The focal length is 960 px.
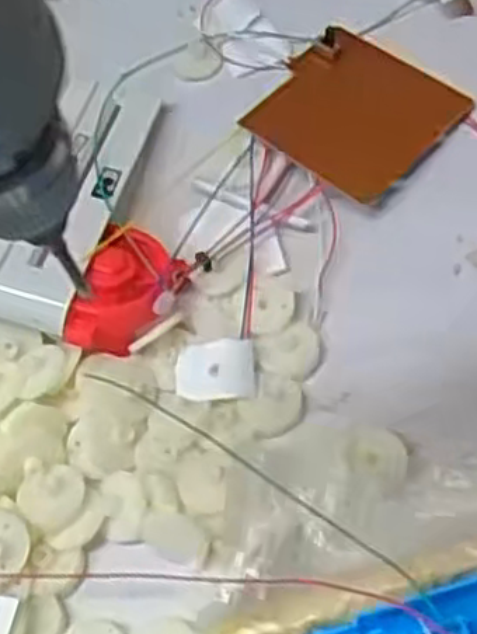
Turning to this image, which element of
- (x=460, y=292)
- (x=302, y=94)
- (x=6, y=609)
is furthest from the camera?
(x=302, y=94)

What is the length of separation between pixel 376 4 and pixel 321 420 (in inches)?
7.80

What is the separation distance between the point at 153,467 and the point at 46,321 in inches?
2.57

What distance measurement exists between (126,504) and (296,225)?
0.411 ft

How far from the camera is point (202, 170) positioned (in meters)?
0.394

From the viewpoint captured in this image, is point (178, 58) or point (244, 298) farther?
point (178, 58)

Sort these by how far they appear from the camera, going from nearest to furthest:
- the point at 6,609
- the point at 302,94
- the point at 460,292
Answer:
the point at 6,609, the point at 460,292, the point at 302,94

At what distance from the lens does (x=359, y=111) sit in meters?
0.399

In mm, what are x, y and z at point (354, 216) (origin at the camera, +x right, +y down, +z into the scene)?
(46, -40, 379)

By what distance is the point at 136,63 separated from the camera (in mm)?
426

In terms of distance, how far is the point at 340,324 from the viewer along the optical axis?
0.363m

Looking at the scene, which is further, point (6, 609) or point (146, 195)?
point (146, 195)

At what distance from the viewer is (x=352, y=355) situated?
35.7cm

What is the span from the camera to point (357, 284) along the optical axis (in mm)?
369

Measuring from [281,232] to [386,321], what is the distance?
0.054 metres

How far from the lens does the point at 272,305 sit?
1.198ft

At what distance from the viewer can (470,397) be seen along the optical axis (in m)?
0.345

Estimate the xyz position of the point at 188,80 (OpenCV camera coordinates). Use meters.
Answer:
(-0.022, -0.106, 0.424)

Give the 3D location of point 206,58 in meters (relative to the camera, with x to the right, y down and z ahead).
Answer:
(-0.014, -0.116, 0.425)

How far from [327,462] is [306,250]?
0.088m

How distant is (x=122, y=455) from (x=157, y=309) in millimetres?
53

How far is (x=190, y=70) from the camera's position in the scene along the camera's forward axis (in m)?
0.425

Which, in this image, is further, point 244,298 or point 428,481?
point 244,298
